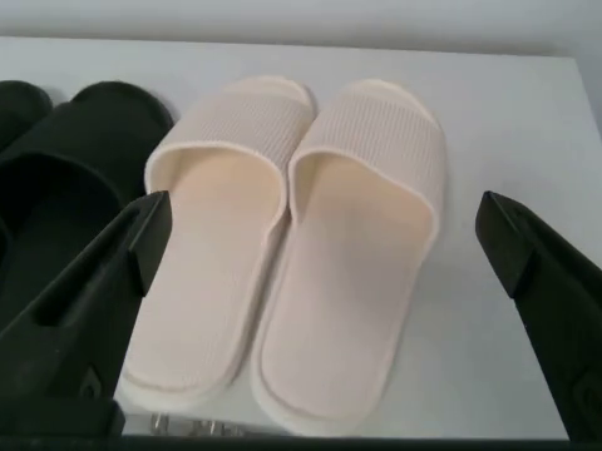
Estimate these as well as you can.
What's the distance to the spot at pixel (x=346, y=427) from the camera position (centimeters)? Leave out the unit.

23.6

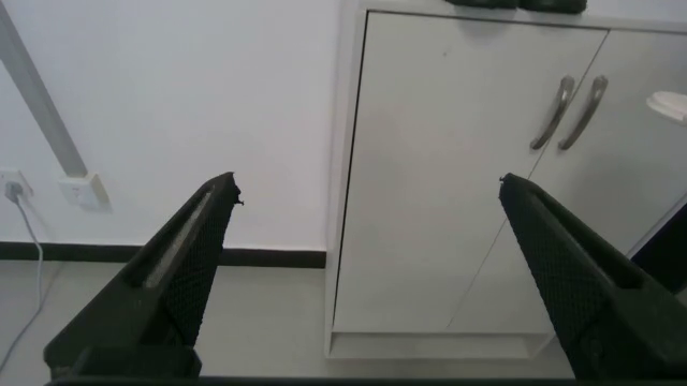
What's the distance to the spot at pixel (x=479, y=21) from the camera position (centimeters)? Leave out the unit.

35.9

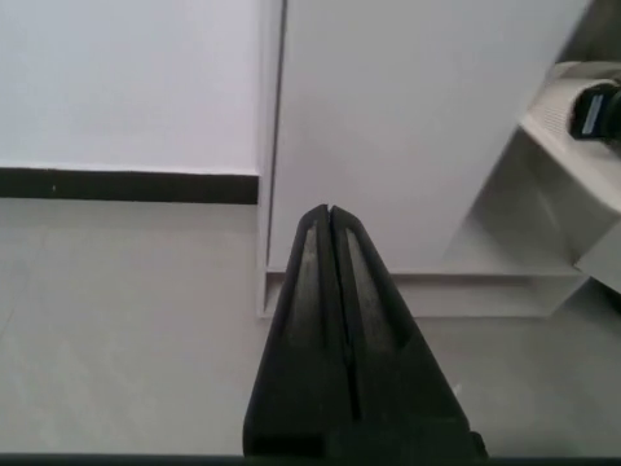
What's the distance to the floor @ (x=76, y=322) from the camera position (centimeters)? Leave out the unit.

65.5

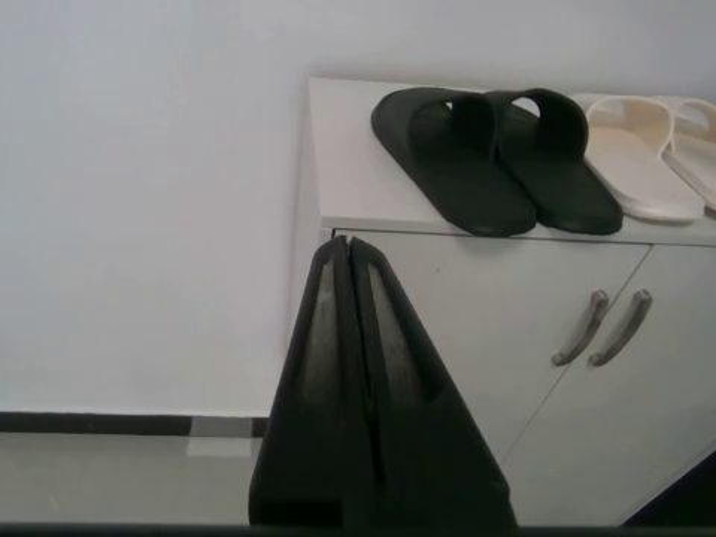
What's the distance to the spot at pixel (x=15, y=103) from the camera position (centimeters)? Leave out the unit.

55.1

